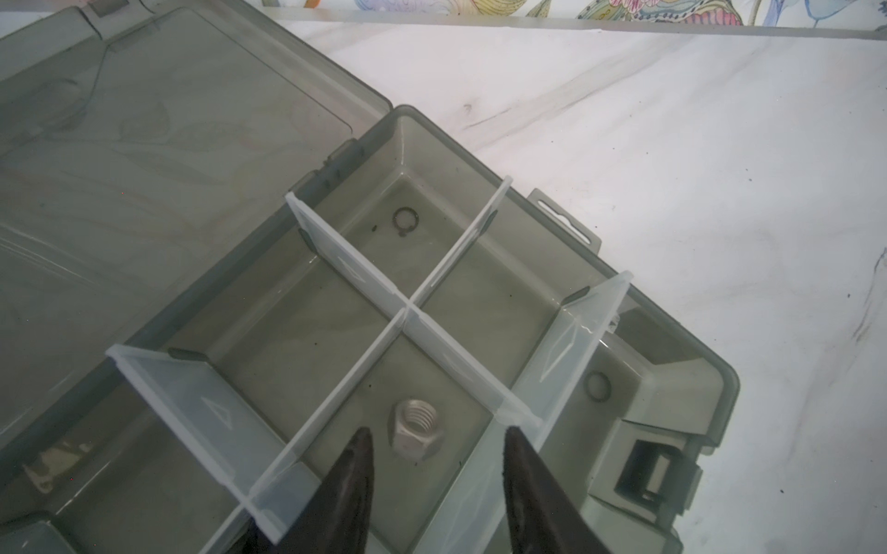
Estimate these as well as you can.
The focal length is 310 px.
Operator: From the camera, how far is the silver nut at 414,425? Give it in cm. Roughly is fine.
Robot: about 15 centimetres
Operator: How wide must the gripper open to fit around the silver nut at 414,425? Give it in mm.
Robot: about 25 millimetres
